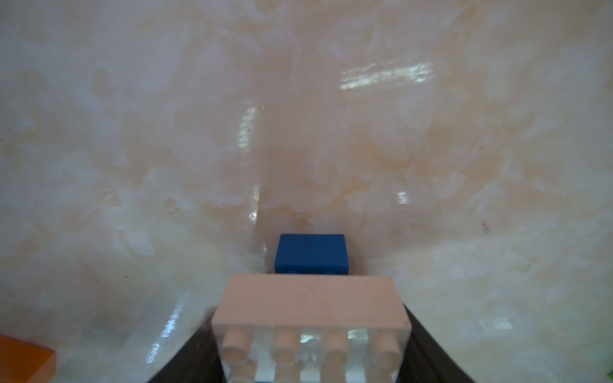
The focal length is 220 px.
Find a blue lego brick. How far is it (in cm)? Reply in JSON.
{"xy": [307, 253], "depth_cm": 9.4}
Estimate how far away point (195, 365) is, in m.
0.07
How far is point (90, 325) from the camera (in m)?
0.14
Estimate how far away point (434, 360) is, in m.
0.06
